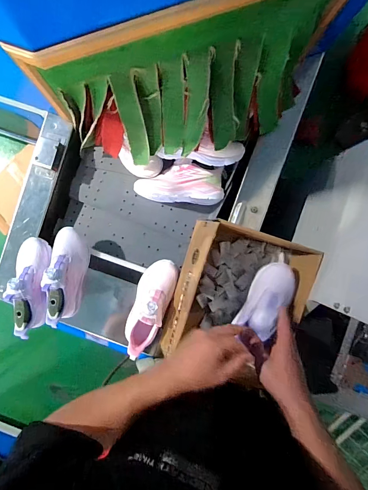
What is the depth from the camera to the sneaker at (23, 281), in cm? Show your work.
Edge pixels: (30, 237), (21, 339)
Real size across the line of sight ≈ 24.1 cm
Size in the image = √((30 - 21)² + (339 - 237)²) = 102 px
Focal length ≈ 300 px
Depth = focal length × real size / size in the image = 300 × 24.1 / 102 = 70.9 cm
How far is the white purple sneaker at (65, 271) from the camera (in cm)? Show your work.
Edge pixels: (72, 227), (50, 326)
Real size across the line of sight ≈ 23.9 cm
Size in the image = √((72 - 50)² + (326 - 227)²) = 101 px
Depth = focal length × real size / size in the image = 300 × 23.9 / 101 = 71.0 cm
